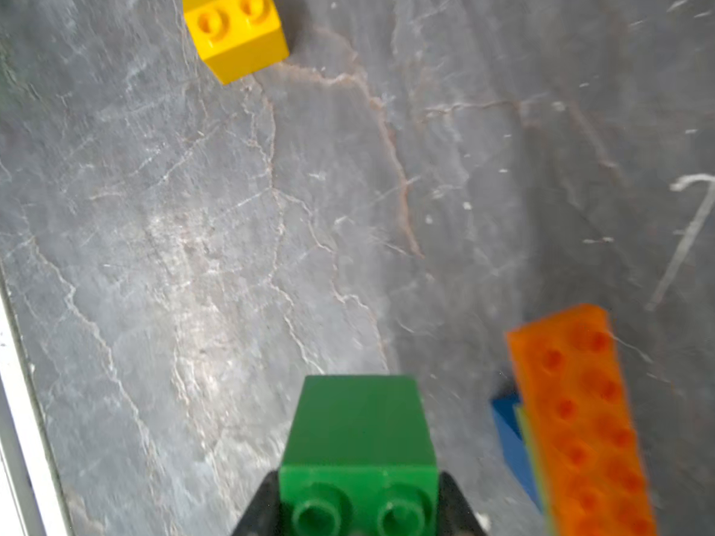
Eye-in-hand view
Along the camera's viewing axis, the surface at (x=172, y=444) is 18.9 cm out.
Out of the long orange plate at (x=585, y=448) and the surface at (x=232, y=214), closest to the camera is the long orange plate at (x=585, y=448).
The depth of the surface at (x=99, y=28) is 16.7 cm.
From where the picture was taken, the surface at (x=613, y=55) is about 17.7 cm away.
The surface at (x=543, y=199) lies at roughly 18.3 cm from the camera.
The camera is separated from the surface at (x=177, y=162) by 17.4 cm.
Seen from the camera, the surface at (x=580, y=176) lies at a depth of 18.2 cm.
